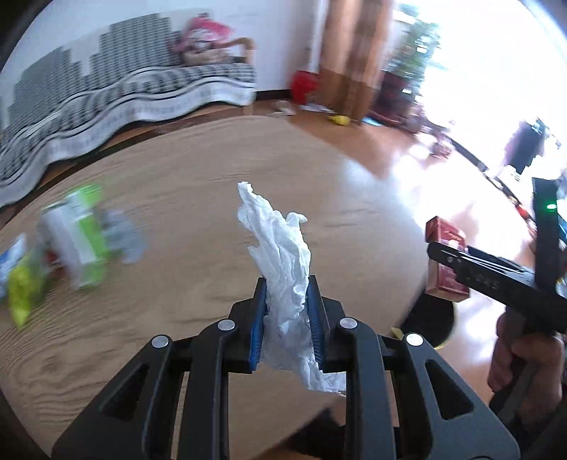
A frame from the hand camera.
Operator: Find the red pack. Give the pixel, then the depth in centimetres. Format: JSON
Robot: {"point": [445, 232], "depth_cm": 19.6}
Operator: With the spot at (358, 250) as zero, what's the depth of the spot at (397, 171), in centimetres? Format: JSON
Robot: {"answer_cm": 104.7}
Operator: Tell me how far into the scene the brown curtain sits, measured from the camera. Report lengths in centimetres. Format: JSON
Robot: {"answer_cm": 132.9}
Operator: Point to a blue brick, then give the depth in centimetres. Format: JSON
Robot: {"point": null, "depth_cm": null}
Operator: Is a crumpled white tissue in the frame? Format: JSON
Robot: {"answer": true}
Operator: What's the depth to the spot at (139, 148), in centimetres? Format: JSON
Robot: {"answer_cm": 34.8}
